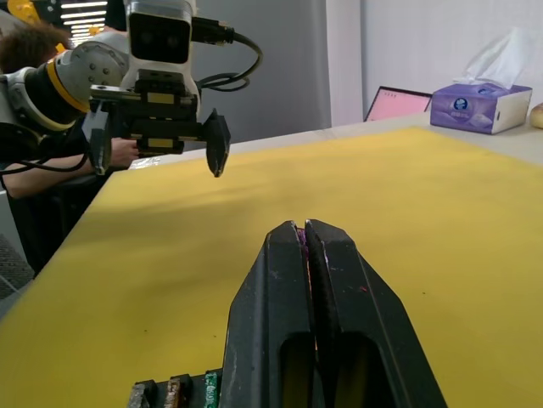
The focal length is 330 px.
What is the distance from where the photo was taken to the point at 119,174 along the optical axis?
51.7cm

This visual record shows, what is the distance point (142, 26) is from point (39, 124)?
189mm

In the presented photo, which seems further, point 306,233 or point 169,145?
point 169,145

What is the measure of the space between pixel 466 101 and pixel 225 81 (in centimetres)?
42.4

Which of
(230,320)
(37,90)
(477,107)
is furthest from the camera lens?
(477,107)

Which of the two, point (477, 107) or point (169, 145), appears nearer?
point (169, 145)

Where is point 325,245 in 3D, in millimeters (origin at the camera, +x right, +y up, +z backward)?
(12, -10, -77)

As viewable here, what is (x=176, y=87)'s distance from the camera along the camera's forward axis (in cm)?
24.4

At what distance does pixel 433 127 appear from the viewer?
605mm

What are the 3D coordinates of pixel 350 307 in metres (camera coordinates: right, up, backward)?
(0.015, -0.019, -0.062)

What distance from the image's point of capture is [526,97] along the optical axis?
543 mm

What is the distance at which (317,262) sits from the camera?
75 mm

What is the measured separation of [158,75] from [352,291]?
233 mm

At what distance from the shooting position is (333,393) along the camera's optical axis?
0.062 m

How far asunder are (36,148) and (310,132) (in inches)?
18.14

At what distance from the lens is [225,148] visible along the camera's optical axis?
0.225 meters

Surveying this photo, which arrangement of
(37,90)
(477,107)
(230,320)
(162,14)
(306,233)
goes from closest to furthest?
1. (230,320)
2. (306,233)
3. (162,14)
4. (37,90)
5. (477,107)

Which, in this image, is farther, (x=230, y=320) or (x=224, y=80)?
(x=224, y=80)

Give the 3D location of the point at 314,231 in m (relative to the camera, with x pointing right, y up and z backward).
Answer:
(0.011, -0.007, -0.085)

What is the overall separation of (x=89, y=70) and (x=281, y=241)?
0.988 ft

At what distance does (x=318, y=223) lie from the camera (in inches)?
3.58

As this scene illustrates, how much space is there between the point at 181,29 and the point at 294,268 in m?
0.214

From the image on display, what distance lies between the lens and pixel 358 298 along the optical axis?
6.4 centimetres
